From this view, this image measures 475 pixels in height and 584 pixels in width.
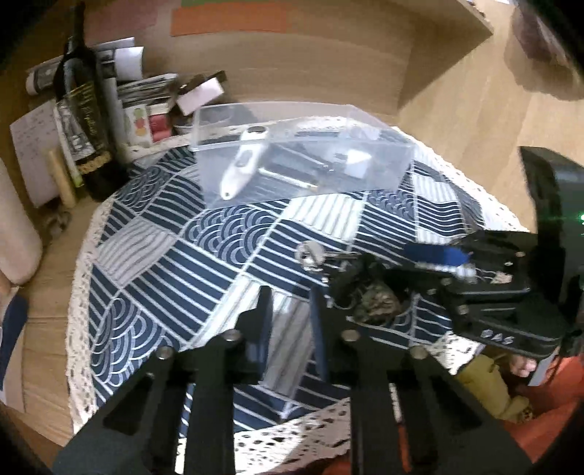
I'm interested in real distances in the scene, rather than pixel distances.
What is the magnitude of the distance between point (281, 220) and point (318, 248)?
1.90 inches

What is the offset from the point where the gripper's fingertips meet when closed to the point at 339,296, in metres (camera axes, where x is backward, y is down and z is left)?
(-0.021, 0.007, -0.034)

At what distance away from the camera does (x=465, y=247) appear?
0.467 ft

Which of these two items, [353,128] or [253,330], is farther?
[353,128]

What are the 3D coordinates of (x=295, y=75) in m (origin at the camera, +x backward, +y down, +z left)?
(-0.364, -0.319, -0.006)

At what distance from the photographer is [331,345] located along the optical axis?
0.077 m

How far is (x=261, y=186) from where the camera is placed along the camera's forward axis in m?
0.220

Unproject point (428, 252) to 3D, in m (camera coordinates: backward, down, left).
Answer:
(-0.166, 0.014, -0.116)

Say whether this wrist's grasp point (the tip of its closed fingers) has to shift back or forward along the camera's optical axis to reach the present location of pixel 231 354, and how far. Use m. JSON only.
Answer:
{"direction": "back", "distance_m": 0.059}

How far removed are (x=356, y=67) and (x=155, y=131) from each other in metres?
0.419

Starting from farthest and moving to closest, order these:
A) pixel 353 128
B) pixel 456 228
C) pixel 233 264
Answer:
pixel 353 128 → pixel 456 228 → pixel 233 264

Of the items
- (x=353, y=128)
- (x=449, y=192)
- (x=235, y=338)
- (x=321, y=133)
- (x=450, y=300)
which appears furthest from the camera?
(x=321, y=133)

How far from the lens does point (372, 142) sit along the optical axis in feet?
0.719

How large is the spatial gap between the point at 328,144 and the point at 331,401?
0.215 m

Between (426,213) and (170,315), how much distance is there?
311mm

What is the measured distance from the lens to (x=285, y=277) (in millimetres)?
179

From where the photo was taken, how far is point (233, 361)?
0.230 feet

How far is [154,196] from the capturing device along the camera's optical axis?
0.227 metres

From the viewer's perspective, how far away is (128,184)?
0.767 feet

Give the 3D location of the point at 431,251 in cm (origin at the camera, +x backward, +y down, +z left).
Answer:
(-16.3, 1.3, -11.8)

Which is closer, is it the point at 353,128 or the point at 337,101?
the point at 353,128

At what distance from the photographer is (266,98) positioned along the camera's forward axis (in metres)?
0.385

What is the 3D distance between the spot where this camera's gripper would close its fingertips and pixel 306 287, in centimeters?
4.6

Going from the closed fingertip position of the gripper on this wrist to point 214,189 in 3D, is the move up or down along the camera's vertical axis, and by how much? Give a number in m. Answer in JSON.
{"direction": "up", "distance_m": 0.080}

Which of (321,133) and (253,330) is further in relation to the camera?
(321,133)

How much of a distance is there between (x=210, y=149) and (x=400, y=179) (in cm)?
24.1

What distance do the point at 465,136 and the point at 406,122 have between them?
0.176 meters
